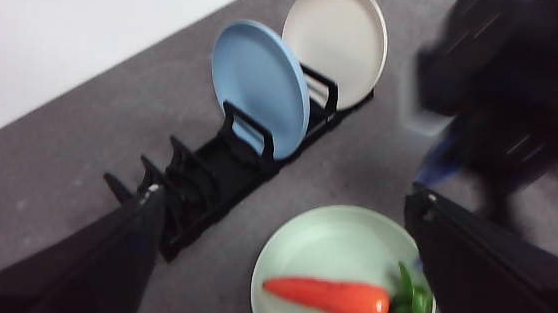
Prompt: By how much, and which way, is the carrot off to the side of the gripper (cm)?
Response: From here, 7.3 cm right.

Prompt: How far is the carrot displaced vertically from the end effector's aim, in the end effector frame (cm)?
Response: Estimate: 28.1 cm down.

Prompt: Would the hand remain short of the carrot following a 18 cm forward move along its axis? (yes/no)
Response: yes

